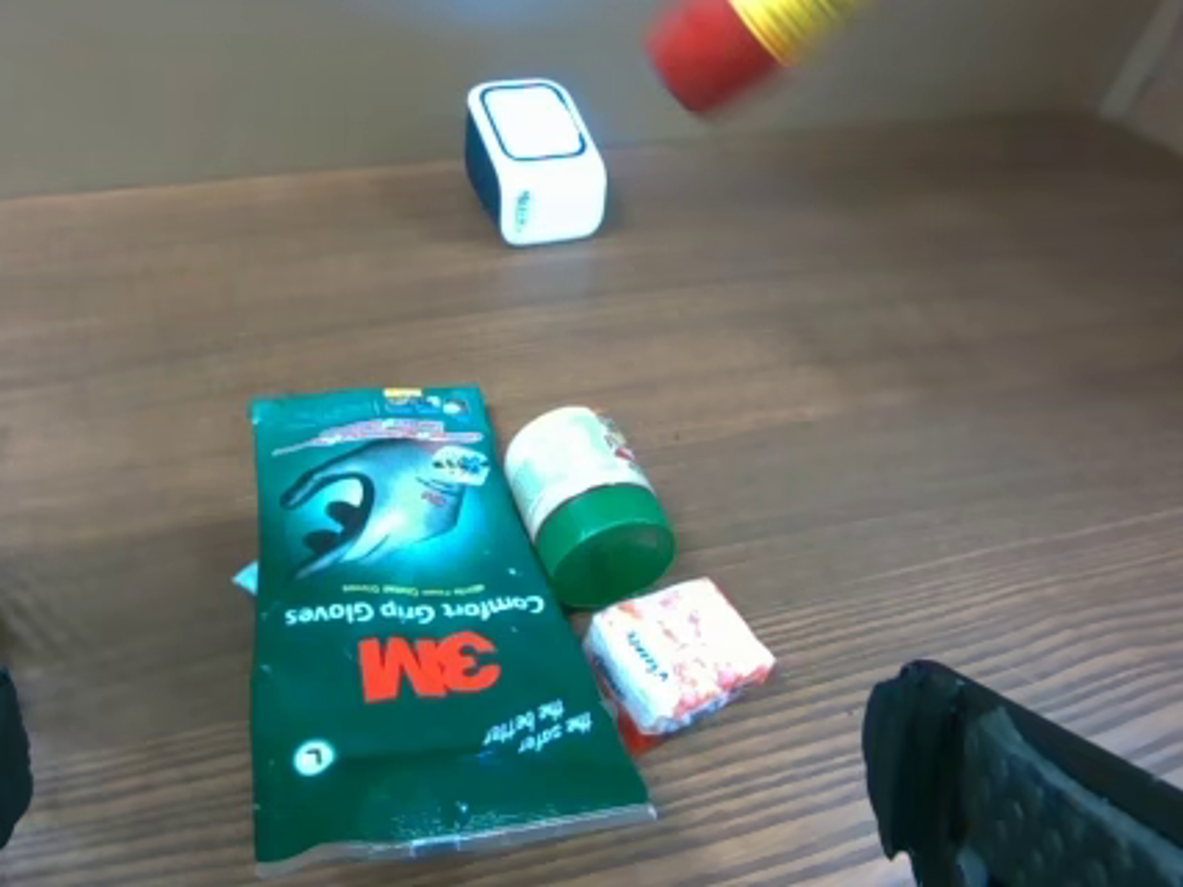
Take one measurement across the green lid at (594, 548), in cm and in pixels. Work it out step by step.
Physical span ≈ 6.0 cm
Endpoints: (547, 568), (665, 520)
Span in the image = √((665 - 547)² + (568 - 520)²) = 127 px
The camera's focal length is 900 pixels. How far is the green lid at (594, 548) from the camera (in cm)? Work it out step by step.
Distance from the camera = focal length · physical span / span in the image = 900 · 6.0 / 127 = 42.5 cm
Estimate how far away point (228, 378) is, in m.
0.573
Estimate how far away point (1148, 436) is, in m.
0.579
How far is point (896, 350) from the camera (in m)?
0.635
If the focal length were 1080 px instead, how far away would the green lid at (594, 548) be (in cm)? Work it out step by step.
Distance from the camera = focal length · physical span / span in the image = 1080 · 6.0 / 127 = 51.0 cm
